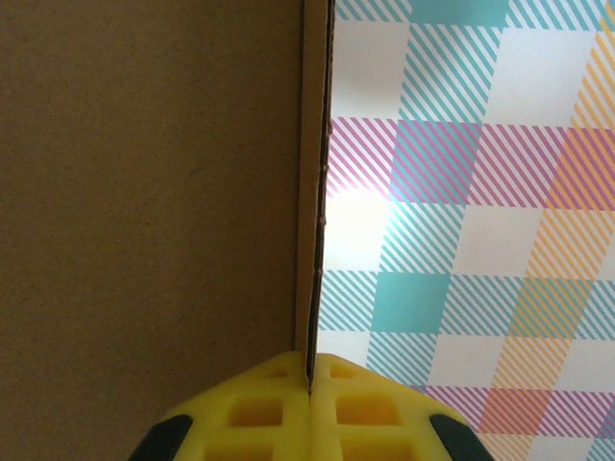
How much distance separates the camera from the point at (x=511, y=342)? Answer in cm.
about 48.9cm
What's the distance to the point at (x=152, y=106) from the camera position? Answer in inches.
about 4.3in
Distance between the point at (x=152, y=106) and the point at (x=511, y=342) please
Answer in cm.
about 52.6cm
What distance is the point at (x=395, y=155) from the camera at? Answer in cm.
about 39.6cm
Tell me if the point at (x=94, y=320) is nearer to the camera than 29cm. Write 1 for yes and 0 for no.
1
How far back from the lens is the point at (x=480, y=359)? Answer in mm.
about 500mm
